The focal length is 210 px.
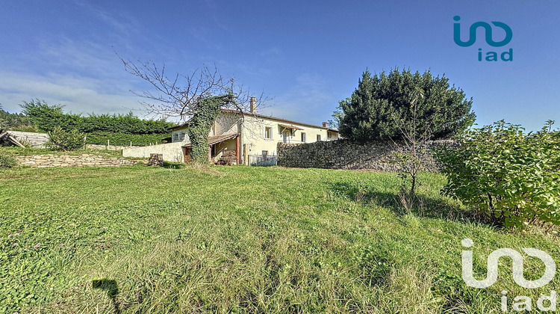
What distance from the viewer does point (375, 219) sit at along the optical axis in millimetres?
3742

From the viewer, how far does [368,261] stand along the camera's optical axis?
238 cm

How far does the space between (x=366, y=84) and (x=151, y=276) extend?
49.8ft

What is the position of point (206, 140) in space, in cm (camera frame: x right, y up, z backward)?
(-406, 89, -1135)

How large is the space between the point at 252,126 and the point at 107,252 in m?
17.4

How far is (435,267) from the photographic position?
2168 mm

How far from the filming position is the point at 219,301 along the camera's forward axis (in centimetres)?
179

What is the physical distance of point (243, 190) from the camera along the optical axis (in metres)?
6.30

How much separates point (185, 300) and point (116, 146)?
26.5 meters

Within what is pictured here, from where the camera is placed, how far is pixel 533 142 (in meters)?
3.27

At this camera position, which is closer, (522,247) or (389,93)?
(522,247)

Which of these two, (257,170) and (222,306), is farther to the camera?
(257,170)

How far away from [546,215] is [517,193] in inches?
14.8

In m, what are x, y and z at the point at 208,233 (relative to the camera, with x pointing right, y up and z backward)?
(-1.07, -1.15, -3.08)

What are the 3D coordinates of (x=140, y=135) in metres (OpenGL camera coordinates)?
(-15.97, 2.43, -23.48)

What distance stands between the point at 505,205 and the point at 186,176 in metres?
9.38

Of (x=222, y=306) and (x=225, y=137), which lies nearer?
(x=222, y=306)

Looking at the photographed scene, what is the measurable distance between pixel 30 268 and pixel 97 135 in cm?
2579

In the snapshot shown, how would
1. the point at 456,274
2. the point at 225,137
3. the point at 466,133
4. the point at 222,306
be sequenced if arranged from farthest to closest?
the point at 225,137, the point at 466,133, the point at 456,274, the point at 222,306

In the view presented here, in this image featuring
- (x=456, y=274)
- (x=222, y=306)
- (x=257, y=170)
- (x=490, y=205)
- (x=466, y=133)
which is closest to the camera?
(x=222, y=306)

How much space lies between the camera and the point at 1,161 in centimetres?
1101

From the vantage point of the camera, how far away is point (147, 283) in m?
1.98

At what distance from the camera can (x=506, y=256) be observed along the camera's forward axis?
2.40m
